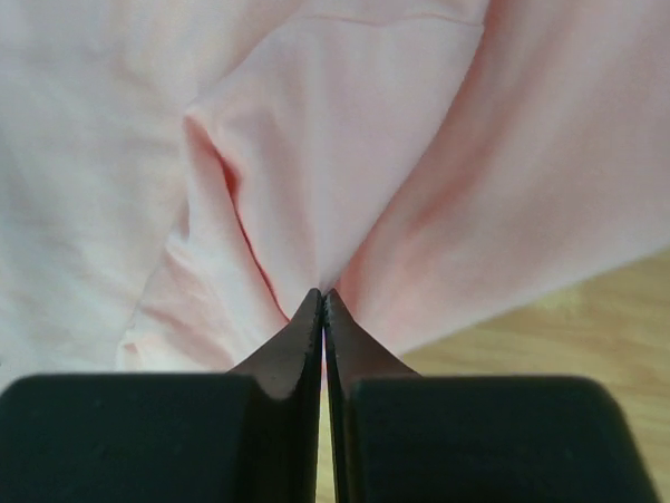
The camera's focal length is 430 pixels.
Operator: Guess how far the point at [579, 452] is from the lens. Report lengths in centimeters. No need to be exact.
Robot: 3
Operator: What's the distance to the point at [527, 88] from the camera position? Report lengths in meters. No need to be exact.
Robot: 0.14
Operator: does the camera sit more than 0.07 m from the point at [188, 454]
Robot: No
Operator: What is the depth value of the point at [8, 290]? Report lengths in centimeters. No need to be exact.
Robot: 29
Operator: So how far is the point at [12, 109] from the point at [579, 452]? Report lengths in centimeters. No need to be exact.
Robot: 28
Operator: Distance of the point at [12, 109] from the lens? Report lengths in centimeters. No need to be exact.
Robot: 22
